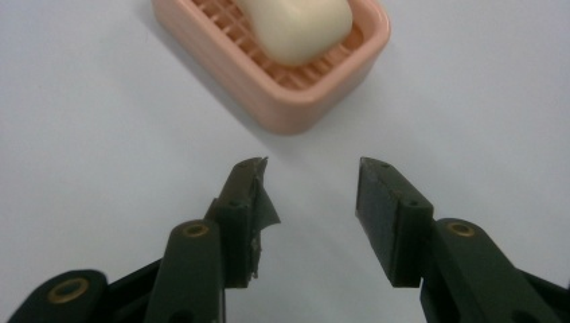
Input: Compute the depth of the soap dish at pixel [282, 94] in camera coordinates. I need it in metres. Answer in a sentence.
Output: In this image, the depth of the soap dish at pixel [282, 94] is roughly 0.128 metres.
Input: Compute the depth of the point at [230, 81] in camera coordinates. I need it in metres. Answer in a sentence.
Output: In this image, the depth of the point at [230, 81] is roughly 0.148 metres.
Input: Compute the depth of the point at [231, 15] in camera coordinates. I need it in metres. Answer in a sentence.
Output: In this image, the depth of the point at [231, 15] is roughly 0.148 metres.
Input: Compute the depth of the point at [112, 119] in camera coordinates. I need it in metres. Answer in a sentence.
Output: In this image, the depth of the point at [112, 119] is roughly 0.149 metres.
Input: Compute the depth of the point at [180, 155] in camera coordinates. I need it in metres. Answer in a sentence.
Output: In this image, the depth of the point at [180, 155] is roughly 0.149 metres.
